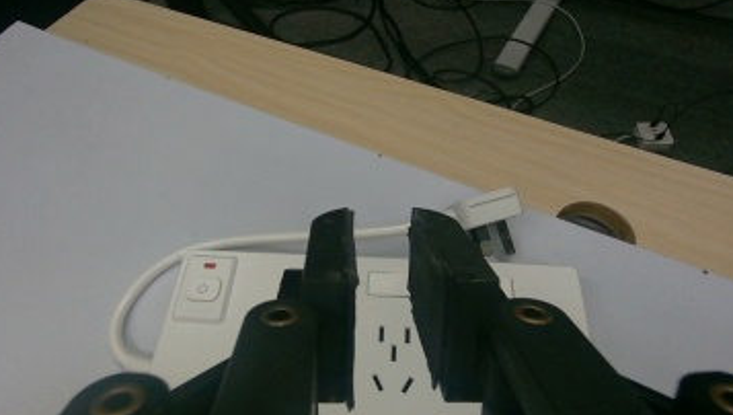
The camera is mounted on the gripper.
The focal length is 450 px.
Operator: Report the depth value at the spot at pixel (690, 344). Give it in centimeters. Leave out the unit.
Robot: 23.5
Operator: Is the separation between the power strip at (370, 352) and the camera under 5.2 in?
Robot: no
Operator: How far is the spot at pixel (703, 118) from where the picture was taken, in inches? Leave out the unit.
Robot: 46.8
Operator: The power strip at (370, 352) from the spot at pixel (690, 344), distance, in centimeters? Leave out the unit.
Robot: 16.6
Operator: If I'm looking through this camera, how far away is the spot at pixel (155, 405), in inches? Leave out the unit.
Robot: 2.2
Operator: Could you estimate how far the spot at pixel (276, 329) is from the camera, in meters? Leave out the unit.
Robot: 0.068
